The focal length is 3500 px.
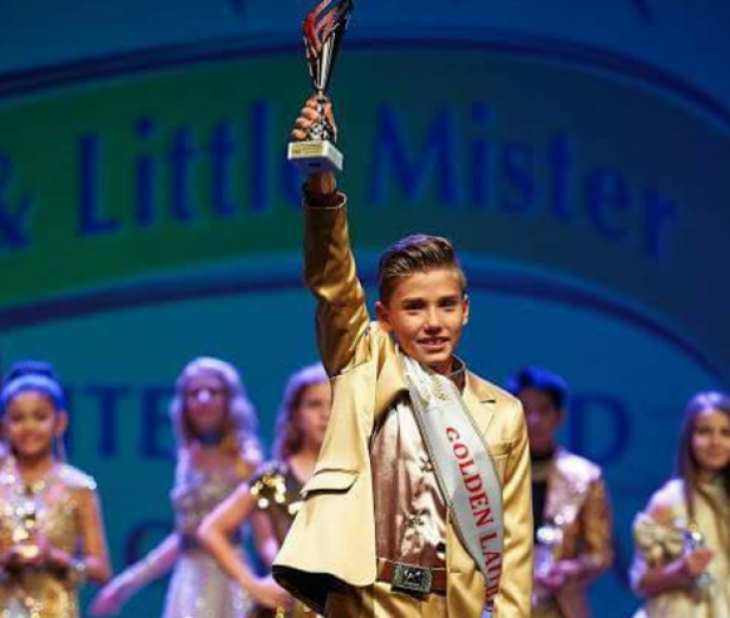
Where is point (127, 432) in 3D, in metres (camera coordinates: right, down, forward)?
(-0.98, 0.51, 14.48)

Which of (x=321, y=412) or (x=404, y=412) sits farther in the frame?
(x=321, y=412)

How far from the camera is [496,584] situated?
7.06 m

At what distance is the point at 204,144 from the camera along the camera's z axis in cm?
1459

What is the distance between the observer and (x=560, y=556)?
12320 mm

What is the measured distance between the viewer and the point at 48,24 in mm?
14594

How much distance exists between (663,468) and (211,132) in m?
2.35

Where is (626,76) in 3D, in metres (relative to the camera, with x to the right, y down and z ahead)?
(1.10, -0.98, 14.72)

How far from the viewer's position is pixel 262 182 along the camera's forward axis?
48.1ft

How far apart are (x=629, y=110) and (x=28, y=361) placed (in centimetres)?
277

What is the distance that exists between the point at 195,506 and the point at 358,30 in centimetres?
229

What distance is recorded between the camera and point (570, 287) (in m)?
14.6

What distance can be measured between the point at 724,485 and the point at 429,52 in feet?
9.02

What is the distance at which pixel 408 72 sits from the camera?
14680 mm

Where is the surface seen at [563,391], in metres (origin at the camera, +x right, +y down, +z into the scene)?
(0.70, 0.29, 12.45)

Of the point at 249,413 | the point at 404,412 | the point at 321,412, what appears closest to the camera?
the point at 404,412

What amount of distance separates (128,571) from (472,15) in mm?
2747

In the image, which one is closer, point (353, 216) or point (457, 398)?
point (457, 398)

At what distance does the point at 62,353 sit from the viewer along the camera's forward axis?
576 inches

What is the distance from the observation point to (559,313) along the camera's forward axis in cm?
1462

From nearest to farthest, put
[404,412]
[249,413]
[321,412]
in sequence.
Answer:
1. [404,412]
2. [321,412]
3. [249,413]

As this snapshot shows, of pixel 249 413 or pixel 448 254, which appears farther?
pixel 249 413

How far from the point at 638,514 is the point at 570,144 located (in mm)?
1876
